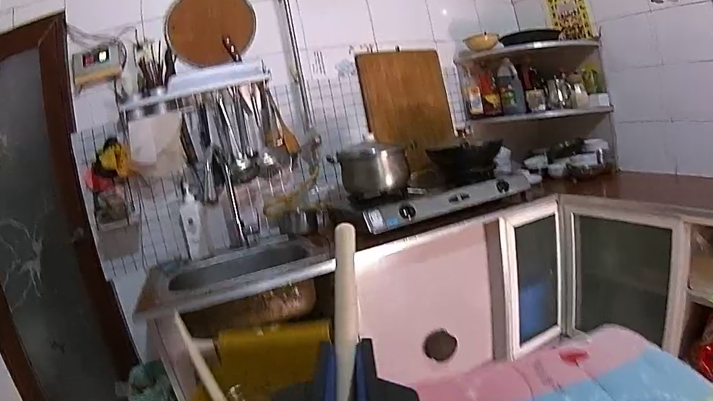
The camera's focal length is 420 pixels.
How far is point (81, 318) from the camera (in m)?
1.468
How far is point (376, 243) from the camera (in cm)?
124.0
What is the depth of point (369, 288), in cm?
128.2
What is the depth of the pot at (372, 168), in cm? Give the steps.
Physical span: about 23.7 cm
Edge pixels: (340, 176), (407, 164)
Apparent span = sqrt((407 - 340)^2 + (176 - 164)^2) = 68 px
Depth = focal length * physical span / apparent span = 420 * 23.7 / 68 = 146.4 cm
